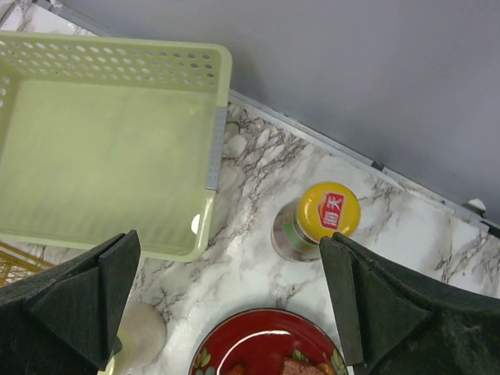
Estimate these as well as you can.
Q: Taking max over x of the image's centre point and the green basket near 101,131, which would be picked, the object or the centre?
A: The centre.
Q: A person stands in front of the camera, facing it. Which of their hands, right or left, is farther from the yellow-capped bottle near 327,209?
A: Right.
